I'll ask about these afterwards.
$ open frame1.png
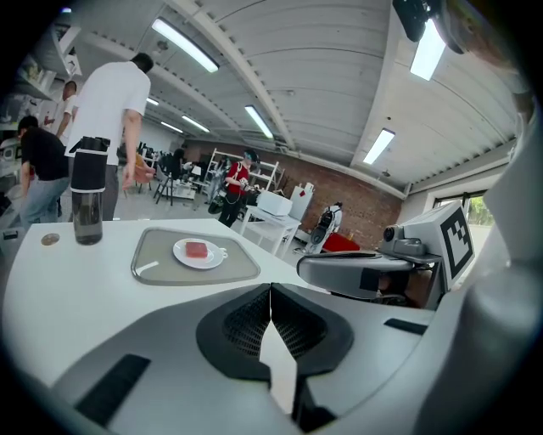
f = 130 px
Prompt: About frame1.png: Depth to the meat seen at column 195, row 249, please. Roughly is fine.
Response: That's 0.3 m.

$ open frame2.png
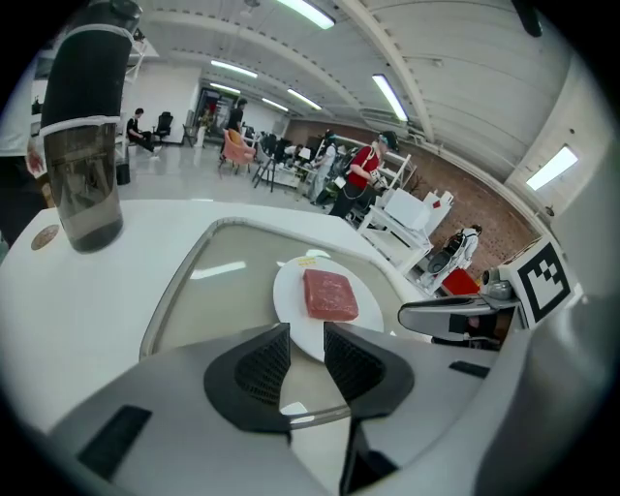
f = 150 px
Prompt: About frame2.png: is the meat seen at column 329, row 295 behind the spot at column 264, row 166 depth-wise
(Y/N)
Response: N.

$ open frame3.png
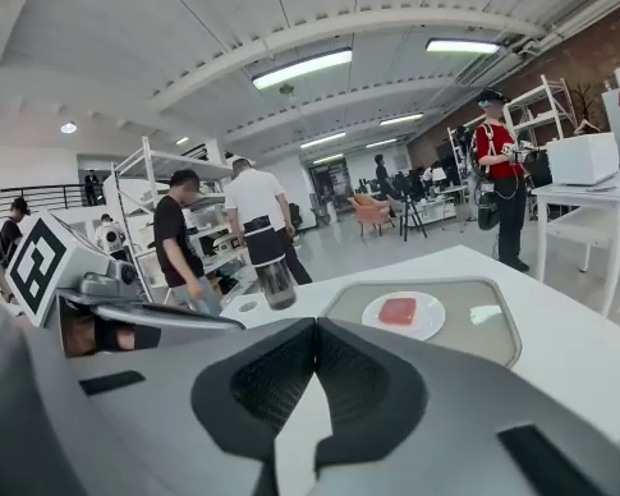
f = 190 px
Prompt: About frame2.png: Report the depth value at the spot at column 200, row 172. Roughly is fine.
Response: About 2.3 m from the camera.

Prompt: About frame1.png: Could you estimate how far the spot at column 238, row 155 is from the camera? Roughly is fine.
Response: Looks like 4.7 m.

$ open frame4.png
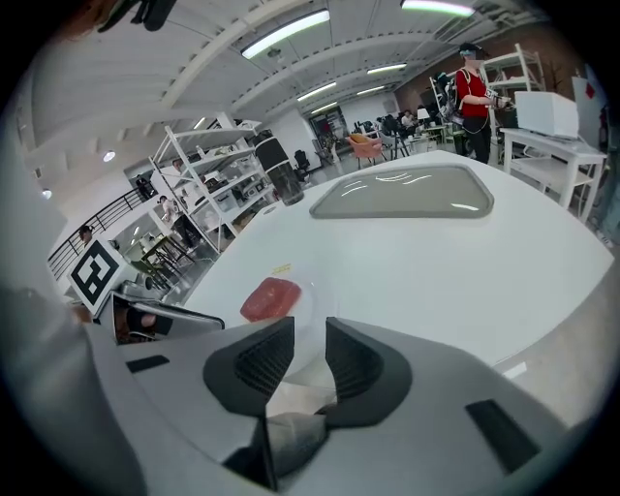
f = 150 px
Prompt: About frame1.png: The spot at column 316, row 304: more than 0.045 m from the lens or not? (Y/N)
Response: Y.

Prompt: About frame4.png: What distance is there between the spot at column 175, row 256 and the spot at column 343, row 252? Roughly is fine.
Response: It comes to 5.0 m.

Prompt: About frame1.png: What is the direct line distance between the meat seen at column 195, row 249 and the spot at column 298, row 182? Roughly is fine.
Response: My estimate is 4.0 m.

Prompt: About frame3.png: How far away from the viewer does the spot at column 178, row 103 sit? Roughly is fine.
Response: 2.0 m, roughly.

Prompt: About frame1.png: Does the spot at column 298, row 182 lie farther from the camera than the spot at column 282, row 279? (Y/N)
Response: Y.

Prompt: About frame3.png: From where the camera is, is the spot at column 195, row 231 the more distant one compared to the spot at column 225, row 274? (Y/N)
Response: N.

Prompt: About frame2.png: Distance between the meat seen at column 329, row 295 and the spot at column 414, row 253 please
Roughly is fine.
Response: About 1.1 m apart.

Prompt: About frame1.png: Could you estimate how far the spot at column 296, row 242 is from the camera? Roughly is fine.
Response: I'd say 3.7 m.

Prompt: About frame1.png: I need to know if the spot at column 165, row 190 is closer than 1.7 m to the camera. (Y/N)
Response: N.

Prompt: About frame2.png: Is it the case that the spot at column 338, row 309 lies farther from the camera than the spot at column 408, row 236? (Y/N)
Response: N.

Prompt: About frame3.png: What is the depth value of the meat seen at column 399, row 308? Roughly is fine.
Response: 0.3 m from the camera.

